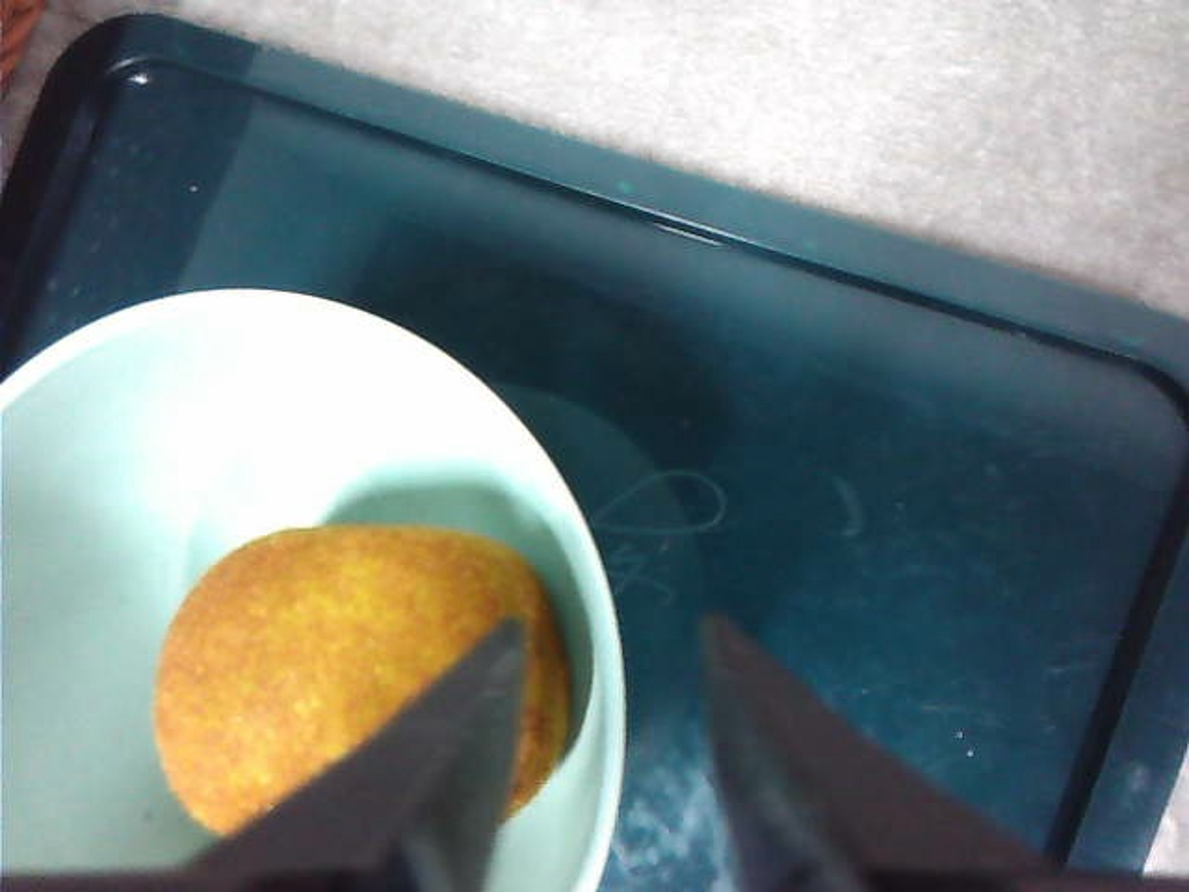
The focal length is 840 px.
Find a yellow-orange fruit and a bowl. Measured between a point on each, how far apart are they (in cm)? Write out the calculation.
Yellow-orange fruit: at (333, 669), depth: about 12.9 cm
Bowl: at (112, 482), depth: about 15.5 cm
Difference across the image: about 5.6 cm
Depth difference = 15.5 - 12.9 = 2.6 cm
Total distance = sqrt(difference across the image^2 + depth difference^2) = sqrt(5.6^2 + 2.6^2) = 6.2 cm
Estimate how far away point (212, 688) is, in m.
0.13
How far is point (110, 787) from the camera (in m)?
0.16
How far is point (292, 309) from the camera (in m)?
0.13
